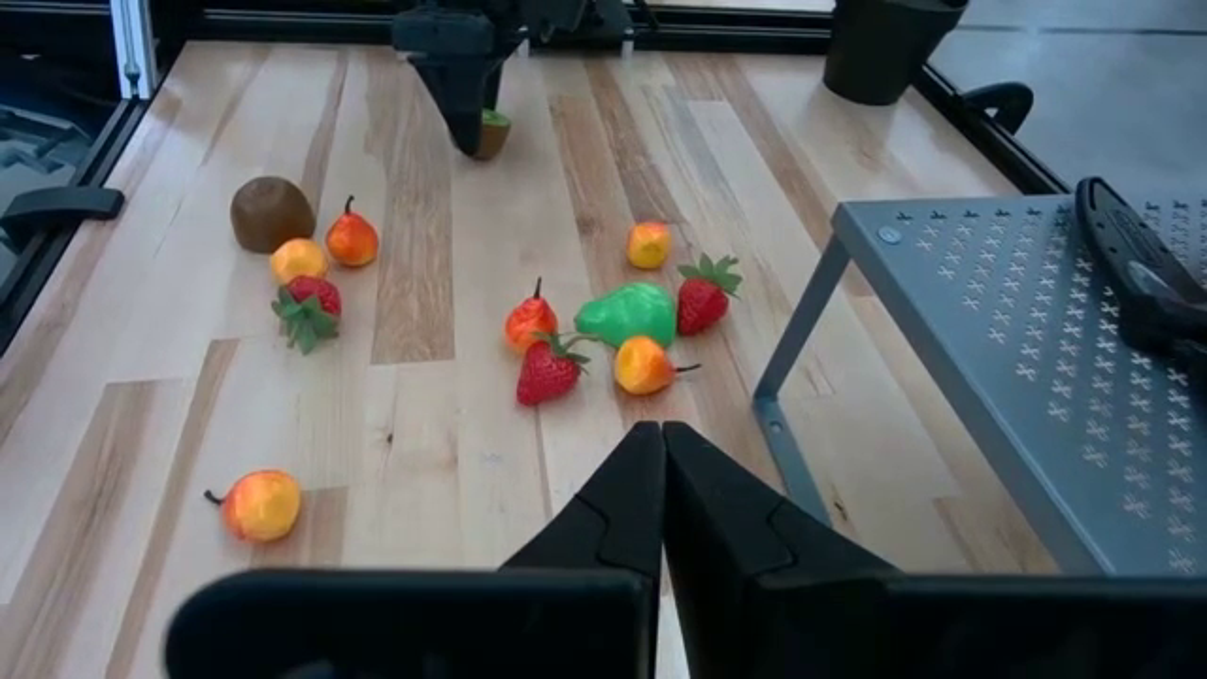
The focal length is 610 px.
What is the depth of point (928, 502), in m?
0.320
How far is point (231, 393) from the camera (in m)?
0.319
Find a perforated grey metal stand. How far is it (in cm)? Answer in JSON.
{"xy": [1075, 406], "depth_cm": 19.2}
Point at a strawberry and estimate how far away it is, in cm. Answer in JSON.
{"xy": [710, 283], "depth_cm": 37.2}
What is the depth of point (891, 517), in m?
0.312
